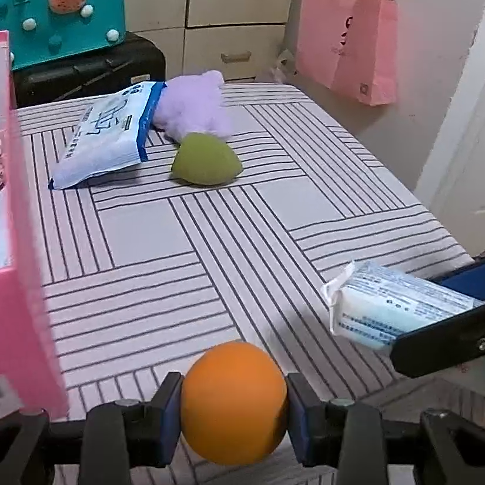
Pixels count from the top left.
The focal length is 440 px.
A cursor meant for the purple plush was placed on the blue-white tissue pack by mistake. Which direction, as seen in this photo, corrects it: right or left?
Right
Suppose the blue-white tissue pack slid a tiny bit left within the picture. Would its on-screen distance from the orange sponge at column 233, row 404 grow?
Yes
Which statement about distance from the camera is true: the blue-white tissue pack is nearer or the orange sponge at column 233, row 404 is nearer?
The orange sponge is nearer
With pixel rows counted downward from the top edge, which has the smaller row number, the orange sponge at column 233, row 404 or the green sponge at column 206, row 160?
The green sponge
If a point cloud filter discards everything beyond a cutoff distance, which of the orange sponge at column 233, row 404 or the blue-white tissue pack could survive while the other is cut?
The orange sponge
